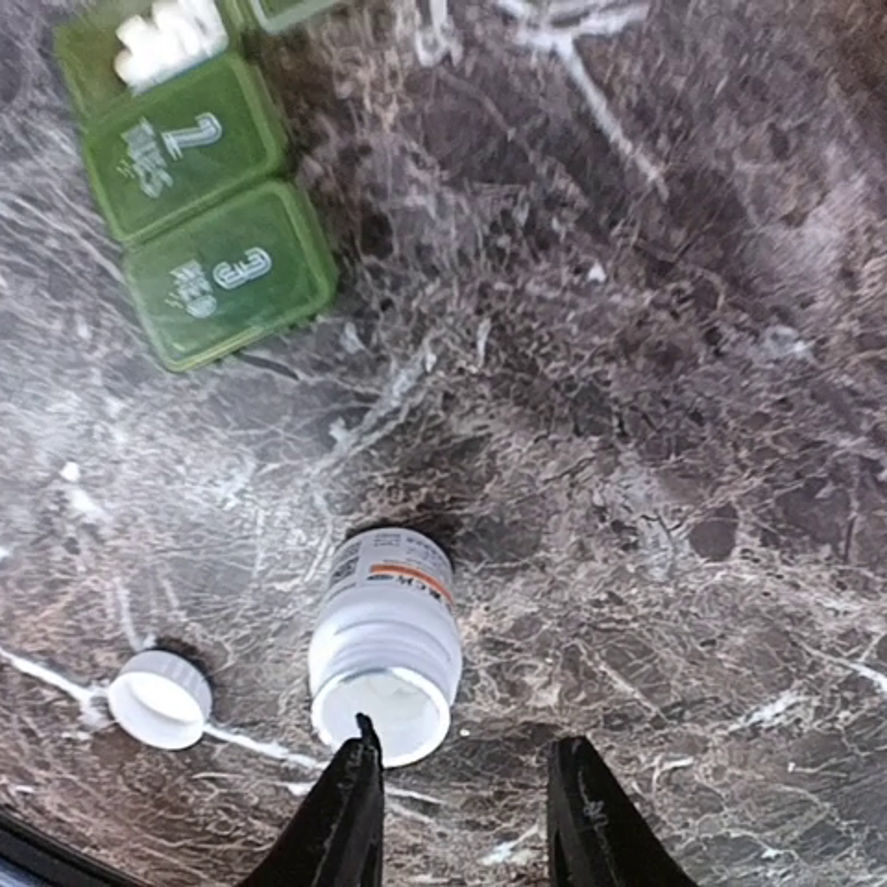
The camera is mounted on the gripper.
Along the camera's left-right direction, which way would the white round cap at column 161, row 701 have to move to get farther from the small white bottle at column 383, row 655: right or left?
left

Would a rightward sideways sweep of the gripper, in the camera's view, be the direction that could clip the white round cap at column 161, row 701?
no

